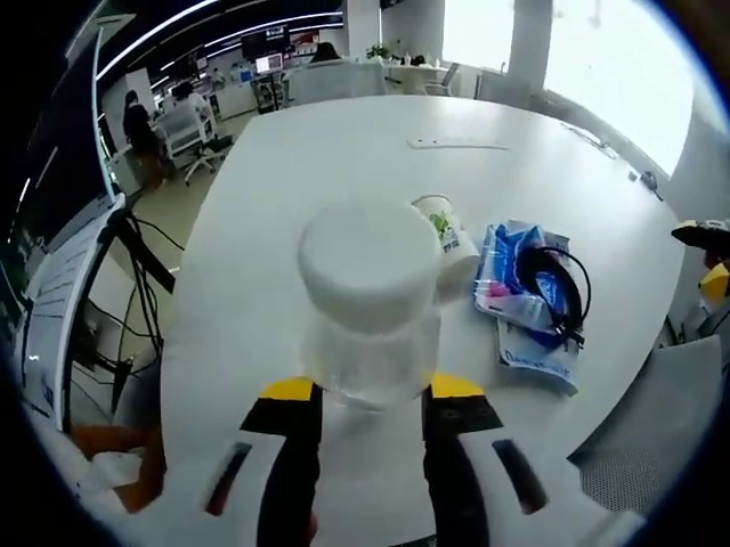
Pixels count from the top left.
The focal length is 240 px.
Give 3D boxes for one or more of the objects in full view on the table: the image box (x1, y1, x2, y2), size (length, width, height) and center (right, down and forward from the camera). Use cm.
blue plastic package: [473, 220, 568, 348], [14.1, 12.0, 4.4], [18.0, 0.0, 22.2] cm

